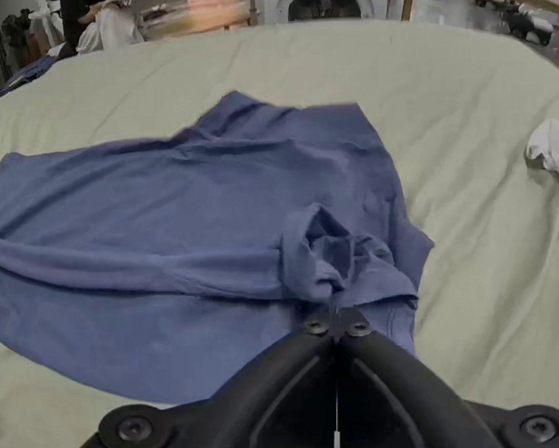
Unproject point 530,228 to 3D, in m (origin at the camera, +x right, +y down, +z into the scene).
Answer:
(0.235, 0.013, 0.207)

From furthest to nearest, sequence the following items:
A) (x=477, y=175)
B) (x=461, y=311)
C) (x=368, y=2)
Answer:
(x=368, y=2)
(x=477, y=175)
(x=461, y=311)

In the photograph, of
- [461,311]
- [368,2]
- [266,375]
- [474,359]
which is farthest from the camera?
[368,2]

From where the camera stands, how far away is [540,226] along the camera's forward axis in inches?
8.05

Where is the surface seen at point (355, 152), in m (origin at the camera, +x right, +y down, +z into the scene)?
(0.078, -0.074, 0.288)

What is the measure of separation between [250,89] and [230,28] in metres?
1.261

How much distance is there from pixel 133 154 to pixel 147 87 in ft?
0.775

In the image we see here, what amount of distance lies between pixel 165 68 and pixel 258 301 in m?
0.576

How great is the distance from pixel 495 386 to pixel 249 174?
0.284 meters

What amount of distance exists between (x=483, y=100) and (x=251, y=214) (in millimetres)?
392

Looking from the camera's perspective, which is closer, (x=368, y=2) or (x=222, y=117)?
(x=222, y=117)

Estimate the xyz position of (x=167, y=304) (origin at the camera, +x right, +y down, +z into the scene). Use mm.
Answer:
(-92, 67, 226)

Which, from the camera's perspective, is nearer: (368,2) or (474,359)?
(474,359)

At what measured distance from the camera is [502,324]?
16.9cm

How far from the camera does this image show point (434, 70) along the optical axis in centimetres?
42.6

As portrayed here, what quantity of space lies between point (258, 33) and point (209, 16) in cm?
118.2

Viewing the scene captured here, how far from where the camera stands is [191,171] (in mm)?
320

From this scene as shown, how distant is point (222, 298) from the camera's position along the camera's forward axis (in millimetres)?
224

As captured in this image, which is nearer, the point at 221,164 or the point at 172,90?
the point at 221,164

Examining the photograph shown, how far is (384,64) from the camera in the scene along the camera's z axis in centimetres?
45.0

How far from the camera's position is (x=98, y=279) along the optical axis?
0.246 meters

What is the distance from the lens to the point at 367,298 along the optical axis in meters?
0.171

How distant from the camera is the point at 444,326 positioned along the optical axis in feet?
0.602
